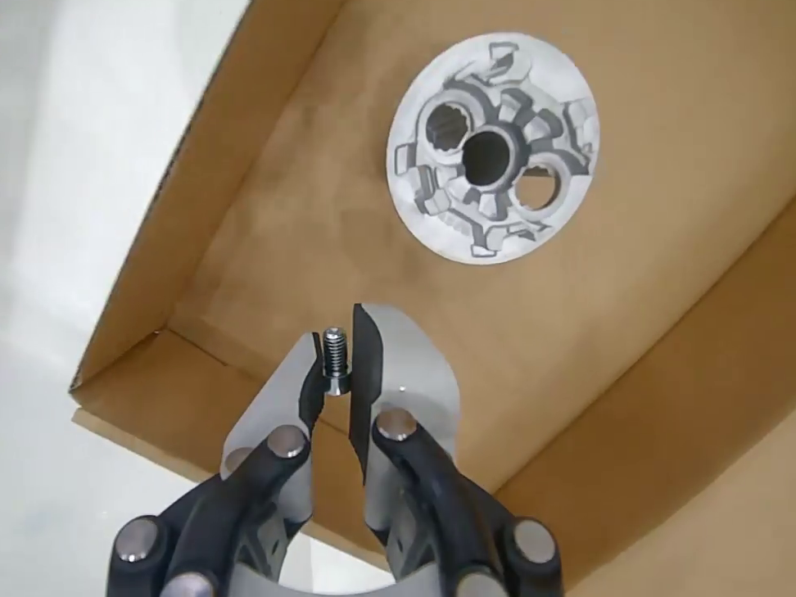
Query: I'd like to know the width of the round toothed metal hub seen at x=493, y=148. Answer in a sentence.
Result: Edge to edge, the round toothed metal hub seen at x=493, y=148 spans 0.058m.
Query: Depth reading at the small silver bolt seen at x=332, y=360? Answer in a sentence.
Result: Along the camera's viewing axis, the small silver bolt seen at x=332, y=360 is 0.118m out.
